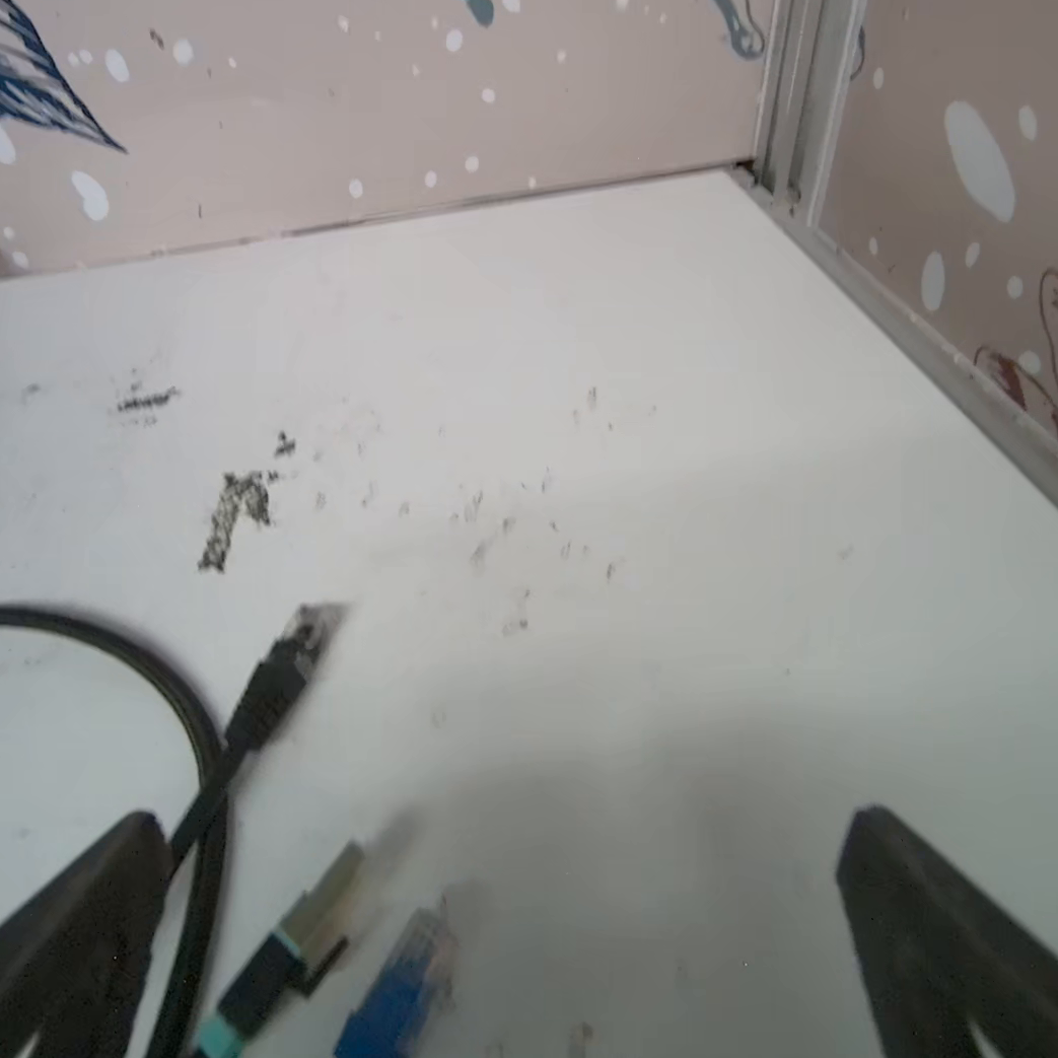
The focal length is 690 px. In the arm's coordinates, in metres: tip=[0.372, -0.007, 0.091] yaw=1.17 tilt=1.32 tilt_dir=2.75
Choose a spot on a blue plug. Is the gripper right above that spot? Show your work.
Blue plug: at (413, 970)
Going straight down, the gripper lands at: (517, 1004)
Error right in the picture ≈ -0.023 m
Error up in the picture ≈ 0.006 m
Picture right, in the arm's axes = (cos(yaw), sin(yaw)) = (cos(1.17), sin(1.17)) = (0.390, 0.921)
Picture up, in the arm's axes = (-sin(yaw), cos(yaw)) = (-0.921, 0.390)
Move = error right · picture right + error up · picture up = -0.023 · (0.390, 0.921) + 0.006 · (-0.921, 0.390) = (-0.014, -0.019) m
Target = tip + move = (0.372, -0.007) + (-0.014, -0.019) = (0.358, -0.026) m
Length of the move = √((-0.014)² + (-0.019)²) = 0.024 m
Lined up (within 0.02 m)? 0.024 ≥ 0.02, so no
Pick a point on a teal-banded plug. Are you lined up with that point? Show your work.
Teal-banded plug: at (311, 929)
Going straight down, the gripper lands at: (517, 1004)
Error right in the picture ≈ -0.047 m
Error up in the picture ≈ 0.014 m
Picture right, in the arm's axes = (cos(yaw), sin(yaw)) = (cos(1.17), sin(1.17)) = (0.390, 0.921)
Picture up, in the arm's axes = (-sin(yaw), cos(yaw)) = (-0.921, 0.390)
Move = error right · picture right + error up · picture up = -0.047 · (0.390, 0.921) + 0.014 · (-0.921, 0.390) = (-0.031, -0.038) m
Target = tip + move = (0.372, -0.007) + (-0.031, -0.038) = (0.341, -0.045) m
Length of the move = √((-0.031)² + (-0.038)²) = 0.049 m
Lined up (within 0.02 m)? 0.049 ≥ 0.02, so no
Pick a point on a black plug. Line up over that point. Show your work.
Black plug: at (291, 665)
Going straight down, the gripper lands at: (517, 1004)
Error right in the picture ≈ -0.067 m
Error up in the picture ≈ 0.078 m
Picture right, in the arm's axes = (cos(yaw), sin(yaw)) = (cos(1.17), sin(1.17)) = (0.390, 0.921)
Picture up, in the arm's axes = (-sin(yaw), cos(yaw)) = (-0.921, 0.390)
Move = error right · picture right + error up · picture up = -0.067 · (0.390, 0.921) + 0.078 · (-0.921, 0.390) = (-0.098, -0.031) m
Target = tip + move = (0.372, -0.007) + (-0.098, -0.031) = (0.274, -0.038) m
Length of the move = √((-0.098)² + (-0.031)²) = 0.103 m
Already lined up (within 0.02 m)? 0.103 ≥ 0.02, so no
